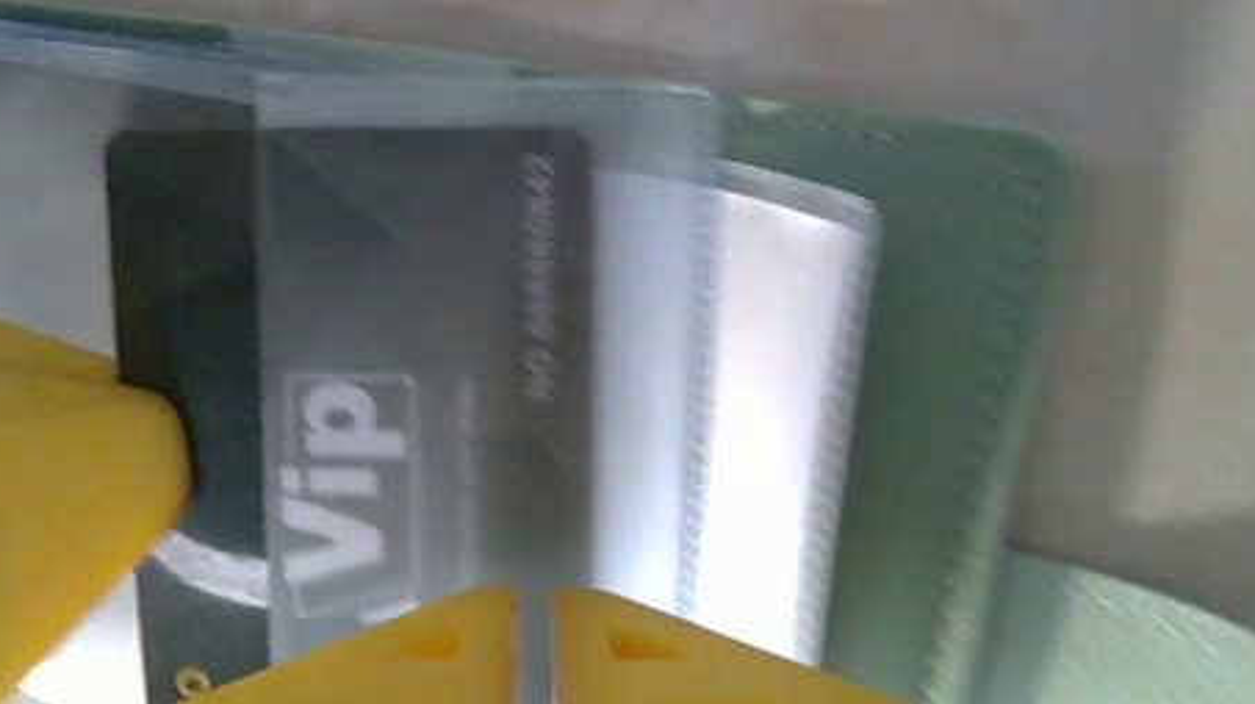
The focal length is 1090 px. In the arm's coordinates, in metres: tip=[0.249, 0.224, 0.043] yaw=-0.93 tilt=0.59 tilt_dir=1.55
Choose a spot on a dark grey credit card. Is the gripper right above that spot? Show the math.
Dark grey credit card: pixel (175, 275)
Spot straight below the gripper: (653, 538)
Error right in the image ≈ -0.050 m
Error up in the image ≈ 0.028 m
Image right, in the arm's axes = (cos(yaw), sin(yaw)) = (cos(-0.93), sin(-0.93)) = (0.598, -0.802)
Image up, in the arm's axes = (-sin(yaw), cos(yaw)) = (0.802, 0.598)
Move = error right × image right + error up × image up = -0.050 × (0.598, -0.802) + 0.028 × (0.802, 0.598) = (-0.007, 0.057) m
Goal = tip + move = (0.249, 0.224) + (-0.007, 0.057) = (0.242, 0.281) m
Distance to move = √((-0.007)² + 0.057²) = 0.057 m
Lined up (within 0.02 m)? 0.057 ≥ 0.02, so no
